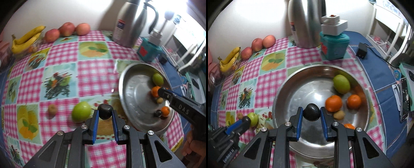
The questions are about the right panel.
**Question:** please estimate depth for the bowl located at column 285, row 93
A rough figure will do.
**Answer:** approximately 0.19 m

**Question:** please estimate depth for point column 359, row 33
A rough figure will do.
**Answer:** approximately 0.35 m

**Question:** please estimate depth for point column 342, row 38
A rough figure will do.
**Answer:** approximately 0.18 m

